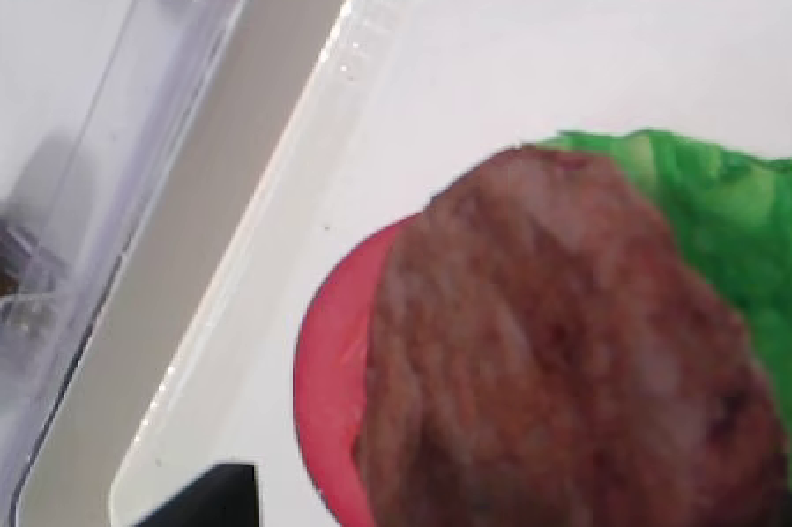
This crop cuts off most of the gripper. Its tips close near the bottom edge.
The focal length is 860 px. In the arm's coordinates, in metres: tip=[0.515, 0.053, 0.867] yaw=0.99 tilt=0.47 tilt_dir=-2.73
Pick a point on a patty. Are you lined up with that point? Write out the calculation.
Patty: pixel (577, 476)
Spot straight below the gripper: (481, 518)
Error right in the picture: about 0.019 m
Error up in the picture: about 0.013 m
Picture right, in the arm's axes = (cos(yaw), sin(yaw)) = (cos(0.99), sin(0.99)) = (0.549, 0.836)
Picture up, in the arm's axes = (-sin(yaw), cos(yaw)) = (-0.836, 0.549)
Move = error right * picture right + error up * picture up = 0.019 * (0.549, 0.836) + 0.013 * (-0.836, 0.549) = (0.000, 0.023) m
Goal = tip + move = (0.515, 0.053) + (0.000, 0.023) = (0.515, 0.076) m
Length of the move = sqrt(0.000^2 + 0.023^2) = 0.023 m
Lined up (within 0.02 m)? 0.023 >= 0.02, so no
